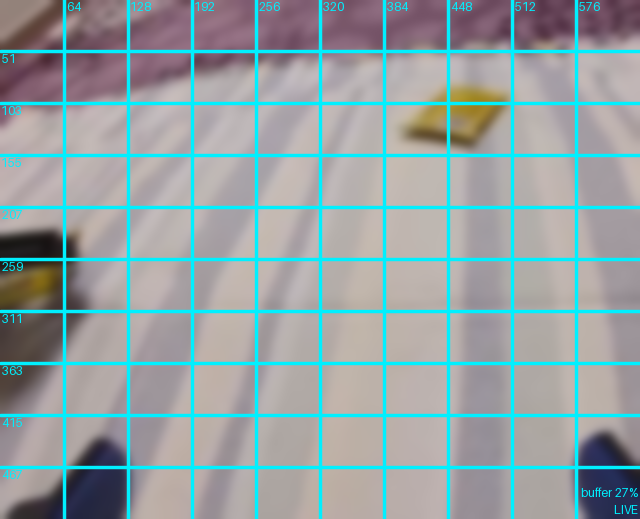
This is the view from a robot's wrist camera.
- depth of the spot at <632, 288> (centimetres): 22.4
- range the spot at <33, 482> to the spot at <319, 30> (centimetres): 72.0
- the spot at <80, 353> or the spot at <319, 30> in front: spot at <80, 353>
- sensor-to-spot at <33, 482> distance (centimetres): 23.2
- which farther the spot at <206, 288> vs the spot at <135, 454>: spot at <206, 288>
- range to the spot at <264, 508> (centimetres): 19.7
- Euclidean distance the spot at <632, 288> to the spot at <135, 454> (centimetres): 23.8
